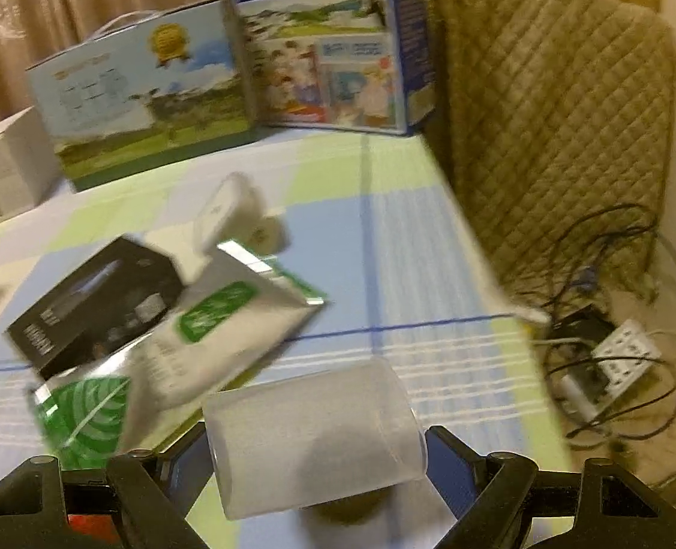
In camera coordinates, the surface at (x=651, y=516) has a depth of 5.9 centimeters.
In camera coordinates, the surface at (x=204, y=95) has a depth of 51.5 centimeters.
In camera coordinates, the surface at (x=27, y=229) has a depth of 50.7 centimeters.
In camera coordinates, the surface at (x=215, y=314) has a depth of 26.0 centimeters.
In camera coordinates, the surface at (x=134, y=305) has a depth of 28.2 centimeters.
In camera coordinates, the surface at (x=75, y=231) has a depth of 46.8 centimeters.
